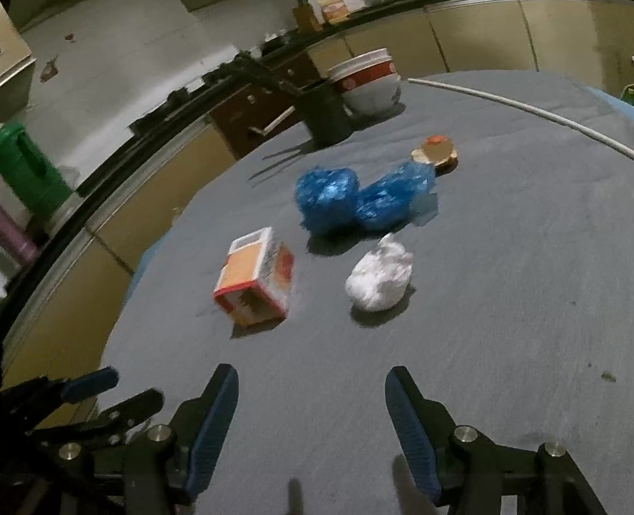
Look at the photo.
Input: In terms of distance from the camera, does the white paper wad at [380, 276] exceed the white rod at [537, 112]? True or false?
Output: false
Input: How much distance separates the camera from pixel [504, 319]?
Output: 0.178m
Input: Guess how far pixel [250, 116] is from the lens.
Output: 0.880m
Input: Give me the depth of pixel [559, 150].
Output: 0.254m
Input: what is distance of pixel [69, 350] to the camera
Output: 0.509m
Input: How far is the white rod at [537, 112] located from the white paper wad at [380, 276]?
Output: 0.342m
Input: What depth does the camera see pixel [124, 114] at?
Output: 1.055m
